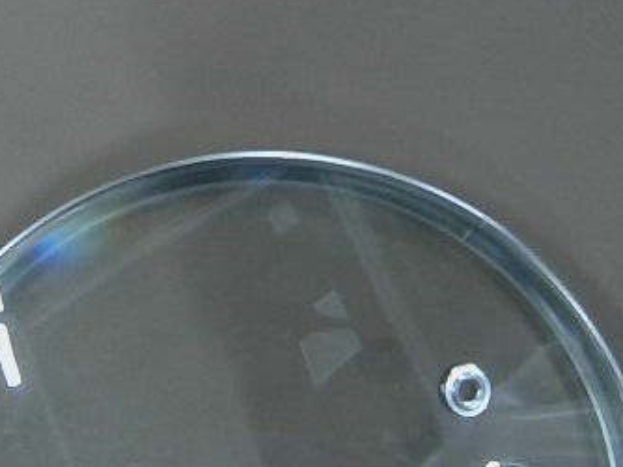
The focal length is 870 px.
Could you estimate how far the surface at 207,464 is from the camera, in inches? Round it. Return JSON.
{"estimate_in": 8}
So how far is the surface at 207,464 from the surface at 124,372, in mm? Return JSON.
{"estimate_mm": 30}
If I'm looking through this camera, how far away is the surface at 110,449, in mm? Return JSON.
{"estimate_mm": 212}
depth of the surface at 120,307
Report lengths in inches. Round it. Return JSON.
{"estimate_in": 8}
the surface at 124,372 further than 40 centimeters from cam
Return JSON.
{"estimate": false}
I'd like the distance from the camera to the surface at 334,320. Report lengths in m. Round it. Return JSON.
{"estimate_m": 0.21}
